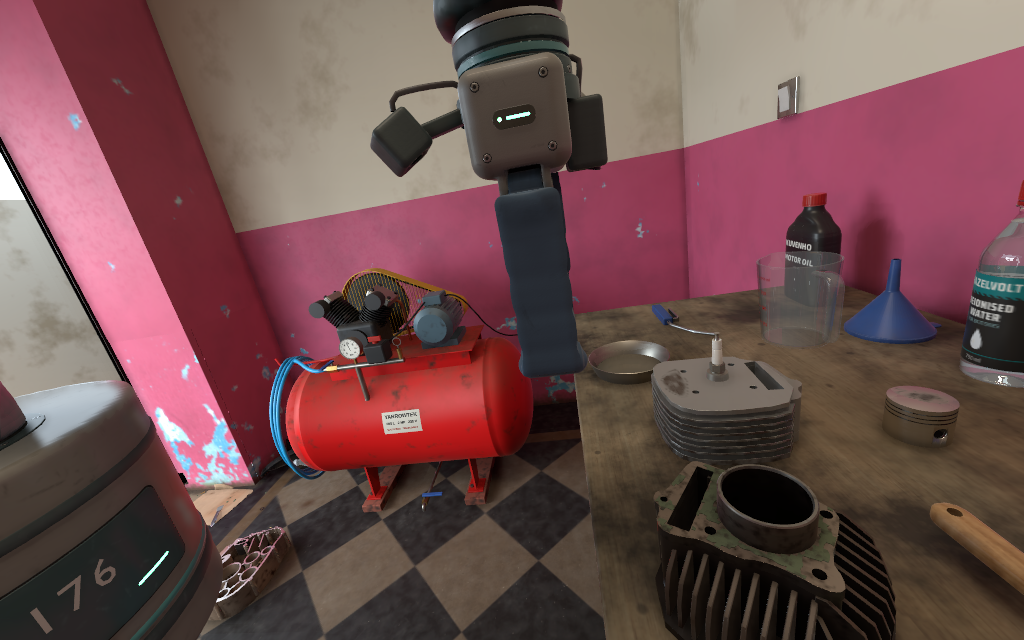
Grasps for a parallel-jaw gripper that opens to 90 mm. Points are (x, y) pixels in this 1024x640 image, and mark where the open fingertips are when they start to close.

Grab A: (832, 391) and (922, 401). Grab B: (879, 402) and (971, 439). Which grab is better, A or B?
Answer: B

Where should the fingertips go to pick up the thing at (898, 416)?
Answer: [[870, 410], [970, 431]]

